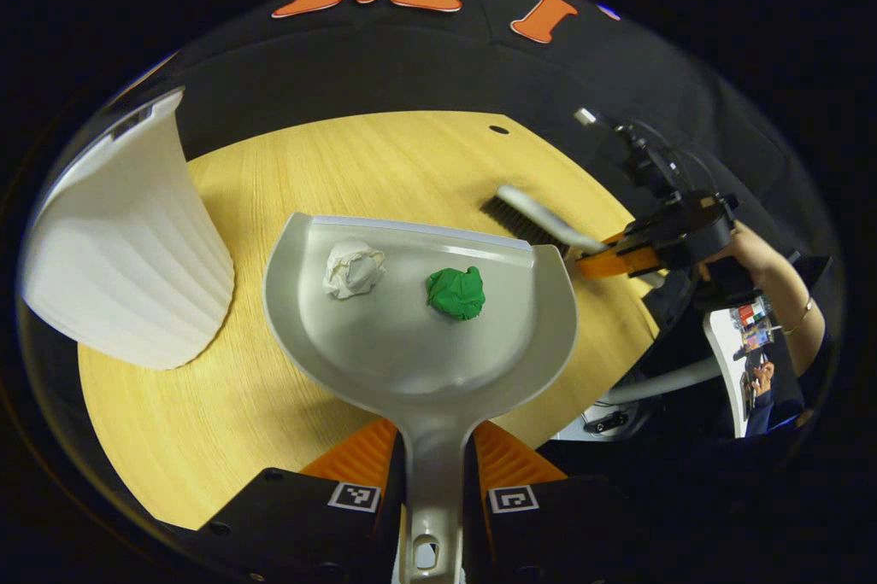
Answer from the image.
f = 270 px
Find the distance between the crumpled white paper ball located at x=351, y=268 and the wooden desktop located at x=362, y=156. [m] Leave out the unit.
0.311
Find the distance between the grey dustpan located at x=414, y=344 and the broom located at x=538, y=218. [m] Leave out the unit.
0.224
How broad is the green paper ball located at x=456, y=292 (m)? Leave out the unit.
0.037
